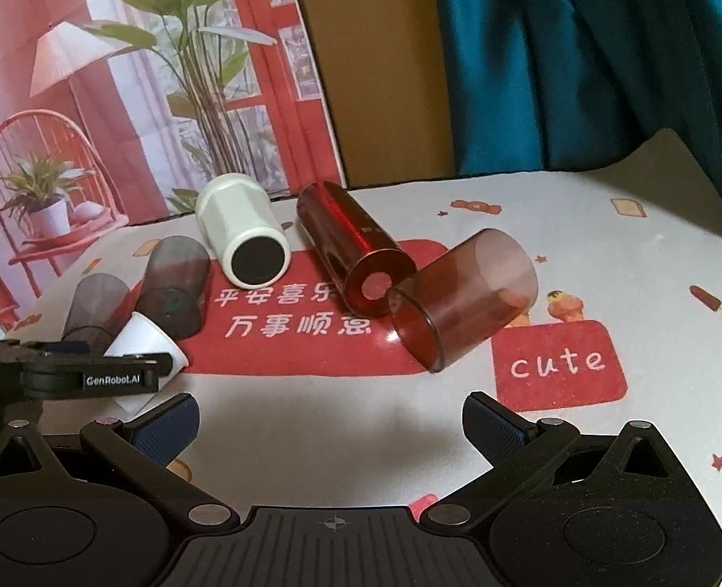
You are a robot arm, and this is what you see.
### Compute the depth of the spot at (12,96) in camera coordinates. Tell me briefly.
Approximately 0.574 meters.

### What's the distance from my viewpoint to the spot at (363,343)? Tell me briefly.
Around 0.317 meters.

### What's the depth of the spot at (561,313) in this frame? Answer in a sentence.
The depth is 0.297 meters.

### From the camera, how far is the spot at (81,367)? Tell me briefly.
0.196 meters from the camera.

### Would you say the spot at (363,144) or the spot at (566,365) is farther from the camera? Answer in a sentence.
The spot at (363,144) is further away.

